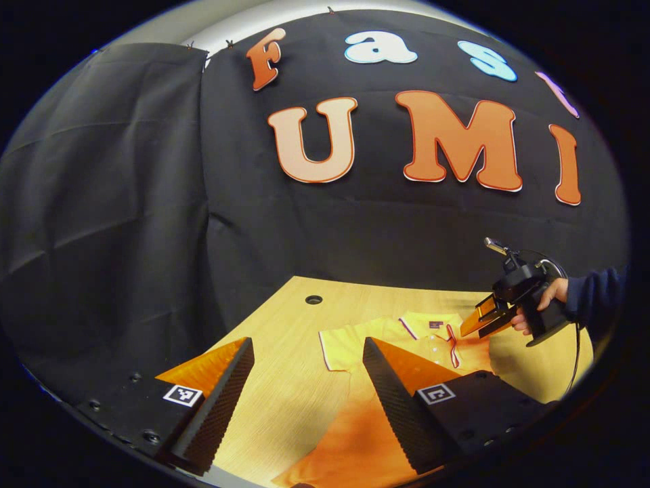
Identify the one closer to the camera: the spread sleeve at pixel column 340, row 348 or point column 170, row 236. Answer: the spread sleeve at pixel column 340, row 348
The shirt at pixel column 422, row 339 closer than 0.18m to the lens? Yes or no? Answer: no
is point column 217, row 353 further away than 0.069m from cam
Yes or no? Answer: yes
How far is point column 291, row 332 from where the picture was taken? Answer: 0.515m
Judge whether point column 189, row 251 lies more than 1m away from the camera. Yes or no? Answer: no
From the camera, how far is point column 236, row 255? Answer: 0.821m
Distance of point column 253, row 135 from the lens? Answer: 0.668m
